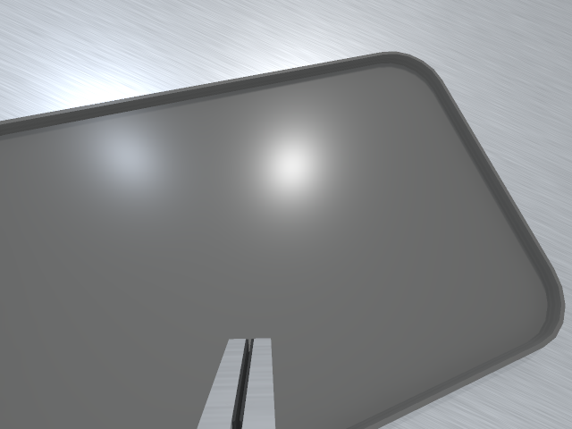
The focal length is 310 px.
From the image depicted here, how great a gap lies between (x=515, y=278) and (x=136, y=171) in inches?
9.01

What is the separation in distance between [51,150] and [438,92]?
0.249 metres

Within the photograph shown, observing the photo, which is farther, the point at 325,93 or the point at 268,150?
the point at 325,93

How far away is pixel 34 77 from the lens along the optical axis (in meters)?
0.188

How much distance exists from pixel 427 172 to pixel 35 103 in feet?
0.801

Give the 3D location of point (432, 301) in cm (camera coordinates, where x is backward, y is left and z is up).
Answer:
(-17.1, -8.1, -4.8)

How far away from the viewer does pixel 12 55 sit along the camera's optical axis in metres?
0.191

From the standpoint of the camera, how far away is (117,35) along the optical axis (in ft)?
0.677

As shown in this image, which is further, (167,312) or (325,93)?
(325,93)

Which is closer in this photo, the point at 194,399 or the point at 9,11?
the point at 194,399

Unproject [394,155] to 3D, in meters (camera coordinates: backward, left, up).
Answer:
(-0.199, -0.070, 0.038)

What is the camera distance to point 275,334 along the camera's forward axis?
0.508 feet

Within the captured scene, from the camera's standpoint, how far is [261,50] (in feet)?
0.715

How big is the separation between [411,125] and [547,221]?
108mm

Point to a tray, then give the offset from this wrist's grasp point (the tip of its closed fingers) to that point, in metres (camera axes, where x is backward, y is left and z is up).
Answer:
(261, 244), offset (-0.083, 0.004, 0.025)

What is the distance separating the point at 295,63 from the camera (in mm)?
218

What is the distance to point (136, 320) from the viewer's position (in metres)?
0.149

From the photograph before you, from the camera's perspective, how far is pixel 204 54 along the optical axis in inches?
8.29
